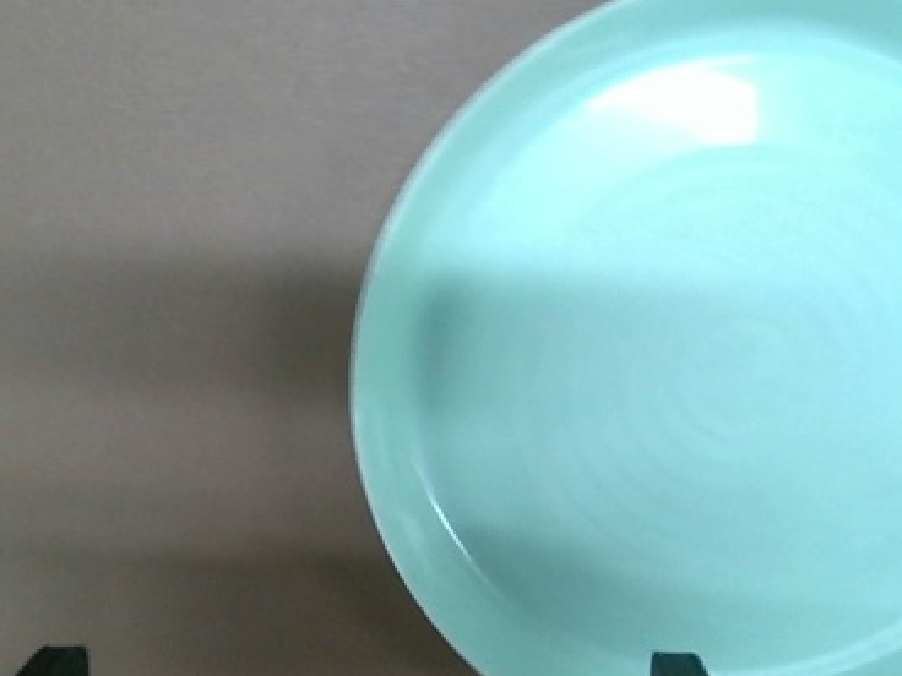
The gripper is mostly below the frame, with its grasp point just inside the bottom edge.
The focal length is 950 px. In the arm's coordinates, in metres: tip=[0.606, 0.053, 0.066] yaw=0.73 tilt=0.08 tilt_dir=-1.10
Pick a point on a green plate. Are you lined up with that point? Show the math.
Green plate: at (768, 353)
Where the gripper would land: (393, 533)
Error right in the image ≈ 0.091 m
Error up in the image ≈ 0.040 m
Image right, in the arm's axes = (cos(yaw), sin(yaw)) = (cos(0.73), sin(0.73)) = (0.745, 0.667)
Image up, in the arm's axes = (-sin(yaw), cos(yaw)) = (-0.667, 0.745)
Move = error right × image right + error up × image up = 0.091 × (0.745, 0.667) + 0.040 × (-0.667, 0.745) = (0.041, 0.090) m
New position = tip + move = (0.606, 0.053) + (0.041, 0.090) = (0.647, 0.143) m
Distance to move = √(0.041² + 0.090²) = 0.099 m
Lined up (within 0.02 m)? 0.099 ≥ 0.02, so no
